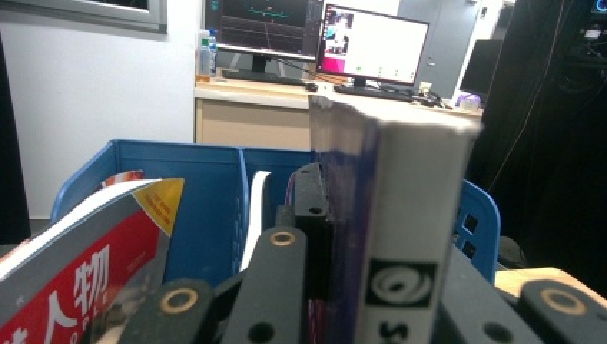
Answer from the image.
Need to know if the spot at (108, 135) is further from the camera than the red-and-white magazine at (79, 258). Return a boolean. True
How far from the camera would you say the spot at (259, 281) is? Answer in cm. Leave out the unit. 6
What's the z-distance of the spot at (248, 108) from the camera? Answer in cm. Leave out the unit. 139
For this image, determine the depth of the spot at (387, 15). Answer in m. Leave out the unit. 1.72
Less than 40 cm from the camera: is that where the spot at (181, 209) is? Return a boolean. True
